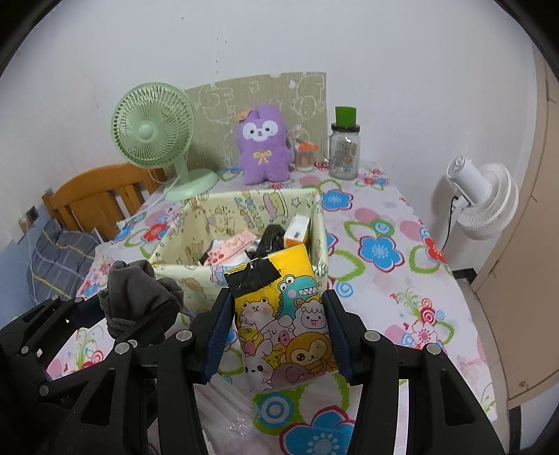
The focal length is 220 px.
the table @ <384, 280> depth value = 28.1 cm
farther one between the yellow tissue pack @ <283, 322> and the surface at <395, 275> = the surface at <395, 275>
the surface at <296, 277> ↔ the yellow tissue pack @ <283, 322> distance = 2.5 cm
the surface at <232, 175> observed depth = 60.7 cm
